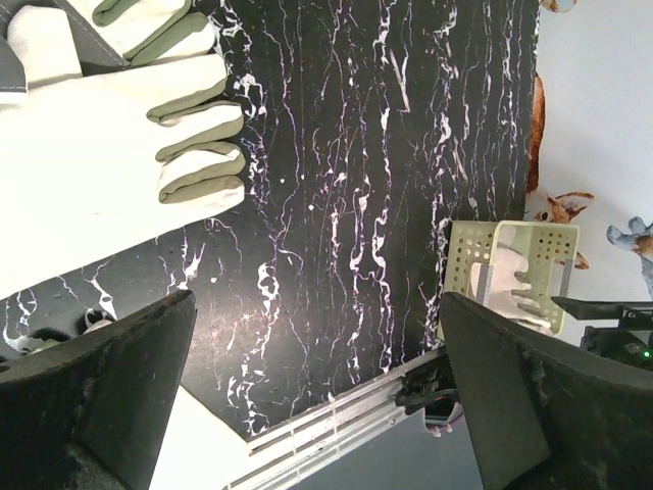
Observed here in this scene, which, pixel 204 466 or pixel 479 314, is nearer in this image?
pixel 479 314

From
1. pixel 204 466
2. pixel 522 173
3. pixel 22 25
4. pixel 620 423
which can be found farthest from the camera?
pixel 522 173

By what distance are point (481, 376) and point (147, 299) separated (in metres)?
0.323

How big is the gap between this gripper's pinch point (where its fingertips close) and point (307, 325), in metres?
0.342

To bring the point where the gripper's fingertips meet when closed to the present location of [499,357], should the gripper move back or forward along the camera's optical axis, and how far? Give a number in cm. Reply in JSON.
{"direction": "back", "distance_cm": 4.9}

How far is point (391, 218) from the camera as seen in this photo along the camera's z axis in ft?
1.773

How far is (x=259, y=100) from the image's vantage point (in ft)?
1.305

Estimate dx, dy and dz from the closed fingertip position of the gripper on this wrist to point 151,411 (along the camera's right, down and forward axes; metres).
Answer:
(-0.046, 0.027, -0.037)

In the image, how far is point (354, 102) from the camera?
470 mm

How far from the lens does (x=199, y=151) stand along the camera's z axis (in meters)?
0.356

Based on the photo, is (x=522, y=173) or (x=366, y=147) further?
(x=522, y=173)

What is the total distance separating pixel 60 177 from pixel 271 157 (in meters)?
0.193

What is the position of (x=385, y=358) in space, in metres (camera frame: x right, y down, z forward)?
(0.097, 0.161, 0.584)

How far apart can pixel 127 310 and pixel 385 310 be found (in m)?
0.339

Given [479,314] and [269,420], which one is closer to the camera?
[479,314]

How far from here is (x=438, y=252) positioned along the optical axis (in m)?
0.616

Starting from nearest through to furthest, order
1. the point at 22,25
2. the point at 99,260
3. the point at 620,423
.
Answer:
the point at 620,423
the point at 22,25
the point at 99,260

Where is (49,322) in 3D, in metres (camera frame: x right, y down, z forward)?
(-0.217, 0.059, 0.319)

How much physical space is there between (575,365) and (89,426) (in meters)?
0.099

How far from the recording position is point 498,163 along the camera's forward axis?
26.74 inches

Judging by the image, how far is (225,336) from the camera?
16.51 inches

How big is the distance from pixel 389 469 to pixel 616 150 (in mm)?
667

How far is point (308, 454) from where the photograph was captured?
0.520 meters

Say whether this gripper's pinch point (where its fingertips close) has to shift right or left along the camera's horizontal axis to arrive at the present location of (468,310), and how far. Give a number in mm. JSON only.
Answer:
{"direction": "right", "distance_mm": 47}

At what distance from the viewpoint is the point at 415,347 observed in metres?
0.626

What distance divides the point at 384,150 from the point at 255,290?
24.2cm

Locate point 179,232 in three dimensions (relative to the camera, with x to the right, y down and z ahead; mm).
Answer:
(-130, -15, 371)
